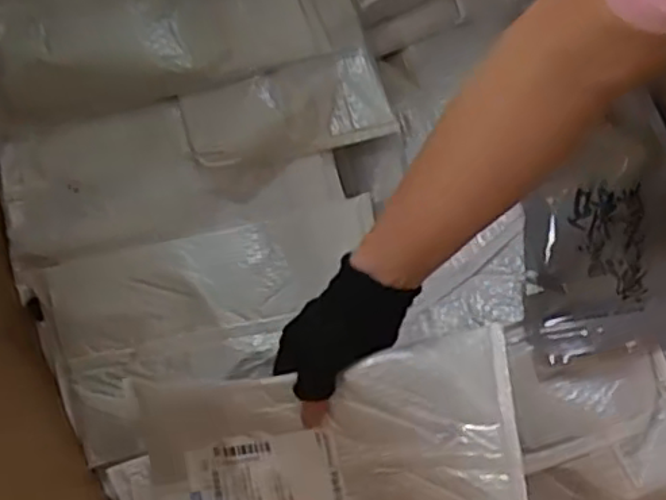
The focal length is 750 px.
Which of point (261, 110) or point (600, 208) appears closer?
point (600, 208)

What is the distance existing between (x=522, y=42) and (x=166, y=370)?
0.454m

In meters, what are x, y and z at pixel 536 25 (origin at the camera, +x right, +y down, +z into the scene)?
(0.106, -0.116, 0.386)

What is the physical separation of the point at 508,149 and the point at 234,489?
0.336m

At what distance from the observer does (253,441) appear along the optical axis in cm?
56.7

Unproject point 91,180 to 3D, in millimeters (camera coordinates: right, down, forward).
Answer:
(-226, -65, 730)

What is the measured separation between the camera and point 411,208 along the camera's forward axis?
454 mm

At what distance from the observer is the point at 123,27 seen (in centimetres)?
73.1

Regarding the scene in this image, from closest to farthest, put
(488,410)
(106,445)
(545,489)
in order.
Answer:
(488,410) → (545,489) → (106,445)

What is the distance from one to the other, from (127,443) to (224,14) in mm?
410

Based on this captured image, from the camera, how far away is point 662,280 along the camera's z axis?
0.646m

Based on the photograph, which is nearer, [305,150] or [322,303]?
[322,303]

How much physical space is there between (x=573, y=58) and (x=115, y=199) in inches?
19.03

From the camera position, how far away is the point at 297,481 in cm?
56.4

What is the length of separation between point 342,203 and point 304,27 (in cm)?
17.9

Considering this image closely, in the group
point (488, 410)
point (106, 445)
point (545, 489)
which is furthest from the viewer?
point (106, 445)

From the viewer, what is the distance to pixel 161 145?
0.739m

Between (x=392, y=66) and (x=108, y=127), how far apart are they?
0.952 ft

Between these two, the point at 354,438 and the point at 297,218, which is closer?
the point at 354,438

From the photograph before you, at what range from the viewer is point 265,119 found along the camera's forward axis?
73.8 centimetres

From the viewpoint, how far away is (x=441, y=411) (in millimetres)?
525

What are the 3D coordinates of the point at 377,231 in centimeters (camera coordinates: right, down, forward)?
(3.0, -1.2, 49.2)

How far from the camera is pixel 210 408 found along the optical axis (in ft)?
1.897
